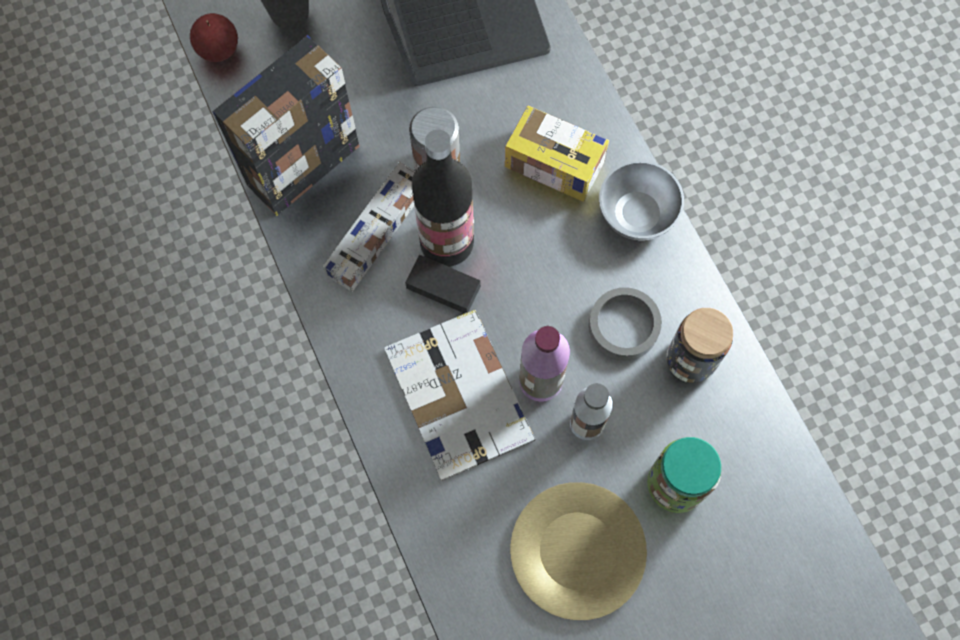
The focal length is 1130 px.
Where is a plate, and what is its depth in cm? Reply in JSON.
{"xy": [578, 551], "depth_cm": 144.8}
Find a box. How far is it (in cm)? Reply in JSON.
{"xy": [372, 229], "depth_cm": 155.6}
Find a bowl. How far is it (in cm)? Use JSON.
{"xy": [641, 200], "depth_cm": 160.4}
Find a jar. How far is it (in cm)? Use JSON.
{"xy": [700, 344], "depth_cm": 141.2}
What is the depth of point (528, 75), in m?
1.67
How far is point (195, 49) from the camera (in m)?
1.65
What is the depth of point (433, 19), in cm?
169.1
